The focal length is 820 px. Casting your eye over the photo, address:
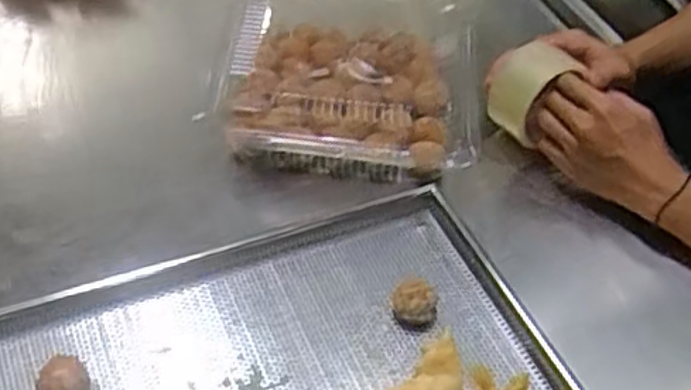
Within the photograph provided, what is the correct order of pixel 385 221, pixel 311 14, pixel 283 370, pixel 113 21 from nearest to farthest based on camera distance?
pixel 283 370
pixel 385 221
pixel 311 14
pixel 113 21

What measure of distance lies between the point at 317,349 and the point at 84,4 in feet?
2.10

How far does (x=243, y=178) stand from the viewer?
810mm

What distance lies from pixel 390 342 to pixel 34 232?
341mm

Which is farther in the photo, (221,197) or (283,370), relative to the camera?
(221,197)

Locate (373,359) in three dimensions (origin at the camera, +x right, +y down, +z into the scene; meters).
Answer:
(0.023, 0.133, 0.663)

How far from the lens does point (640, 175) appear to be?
766 mm

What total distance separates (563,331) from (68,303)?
0.46m

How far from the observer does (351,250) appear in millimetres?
729

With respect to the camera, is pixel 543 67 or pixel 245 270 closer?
pixel 245 270

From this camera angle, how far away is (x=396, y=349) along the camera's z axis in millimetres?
670

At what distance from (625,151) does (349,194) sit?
0.856 ft

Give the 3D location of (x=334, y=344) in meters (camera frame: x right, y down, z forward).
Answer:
(-0.009, 0.123, 0.674)

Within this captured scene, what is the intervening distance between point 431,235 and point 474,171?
95 mm

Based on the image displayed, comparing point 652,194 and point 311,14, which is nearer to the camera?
point 652,194

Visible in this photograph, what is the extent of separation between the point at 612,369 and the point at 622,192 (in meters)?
0.18

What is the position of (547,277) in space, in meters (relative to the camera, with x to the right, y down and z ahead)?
(0.194, 0.079, 0.793)

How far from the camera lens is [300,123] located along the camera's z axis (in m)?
0.80

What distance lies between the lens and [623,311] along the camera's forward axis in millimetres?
787

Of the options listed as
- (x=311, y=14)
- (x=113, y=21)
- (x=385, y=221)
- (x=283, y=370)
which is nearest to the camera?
(x=283, y=370)

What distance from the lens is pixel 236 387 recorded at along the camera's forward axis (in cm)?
64.0

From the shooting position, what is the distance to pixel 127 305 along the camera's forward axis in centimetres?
66.7

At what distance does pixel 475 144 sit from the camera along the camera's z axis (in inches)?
31.00
